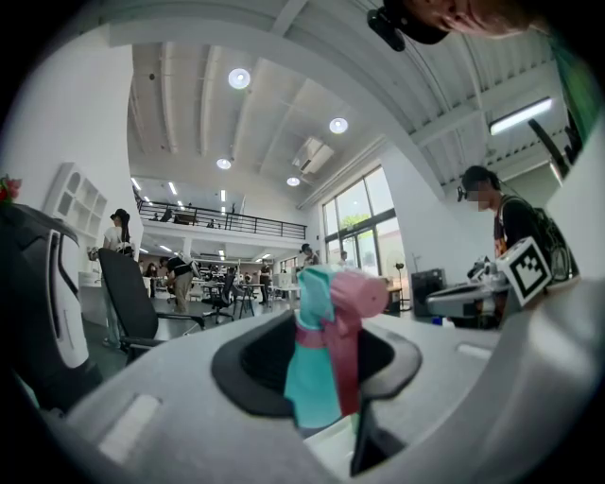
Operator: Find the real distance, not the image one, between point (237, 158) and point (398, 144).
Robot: Around 5.88 m, point to point.
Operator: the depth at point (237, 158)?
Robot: The camera is 5.08 m from point (237, 158).
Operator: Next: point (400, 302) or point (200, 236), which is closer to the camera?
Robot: I'd say point (400, 302).
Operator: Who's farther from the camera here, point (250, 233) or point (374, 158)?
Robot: Point (250, 233) is further away.
